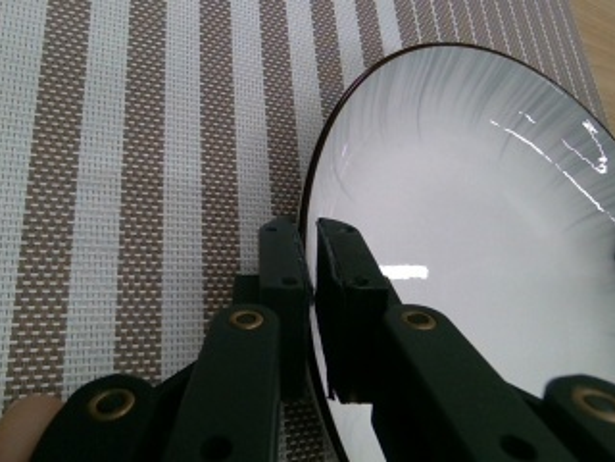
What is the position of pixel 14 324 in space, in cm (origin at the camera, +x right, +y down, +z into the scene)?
(-6.8, 2.2, 9.0)

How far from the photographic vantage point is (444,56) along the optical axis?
5.59 inches

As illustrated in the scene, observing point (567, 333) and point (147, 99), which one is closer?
point (147, 99)

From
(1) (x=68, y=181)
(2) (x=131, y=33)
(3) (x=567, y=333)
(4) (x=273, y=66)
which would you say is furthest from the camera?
(3) (x=567, y=333)

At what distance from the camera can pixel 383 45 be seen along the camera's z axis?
7.10 inches

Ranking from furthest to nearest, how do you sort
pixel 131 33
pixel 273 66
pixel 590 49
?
pixel 590 49, pixel 273 66, pixel 131 33

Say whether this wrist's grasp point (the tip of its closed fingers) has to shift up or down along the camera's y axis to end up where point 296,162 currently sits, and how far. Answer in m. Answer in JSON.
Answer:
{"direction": "up", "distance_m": 0.031}

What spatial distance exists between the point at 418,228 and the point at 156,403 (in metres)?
0.113

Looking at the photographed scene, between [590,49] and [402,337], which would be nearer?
[402,337]

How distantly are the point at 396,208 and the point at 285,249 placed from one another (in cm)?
6.8

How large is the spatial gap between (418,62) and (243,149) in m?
0.062

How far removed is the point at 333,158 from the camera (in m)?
0.120

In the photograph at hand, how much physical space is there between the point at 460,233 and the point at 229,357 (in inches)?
4.93

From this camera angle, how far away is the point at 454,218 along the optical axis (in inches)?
6.47

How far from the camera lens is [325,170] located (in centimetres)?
12.0

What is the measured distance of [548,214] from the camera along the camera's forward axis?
0.623 feet

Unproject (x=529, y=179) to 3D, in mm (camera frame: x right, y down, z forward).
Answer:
(94, -22, 187)

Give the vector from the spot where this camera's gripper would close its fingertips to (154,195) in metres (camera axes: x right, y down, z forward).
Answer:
(-0.042, -0.018, 0.000)

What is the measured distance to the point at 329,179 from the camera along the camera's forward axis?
0.122 metres

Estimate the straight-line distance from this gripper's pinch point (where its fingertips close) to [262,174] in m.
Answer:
0.035

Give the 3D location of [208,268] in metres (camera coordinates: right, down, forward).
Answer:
(-0.028, 0.011, 0.116)

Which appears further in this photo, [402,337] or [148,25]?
[148,25]

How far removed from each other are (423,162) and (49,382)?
0.454ft

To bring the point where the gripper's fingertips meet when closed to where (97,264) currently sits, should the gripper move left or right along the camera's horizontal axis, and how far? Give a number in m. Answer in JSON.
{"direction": "left", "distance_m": 0.053}

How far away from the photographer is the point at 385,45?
0.593ft

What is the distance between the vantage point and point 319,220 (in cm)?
10.1

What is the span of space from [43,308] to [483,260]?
0.493 ft
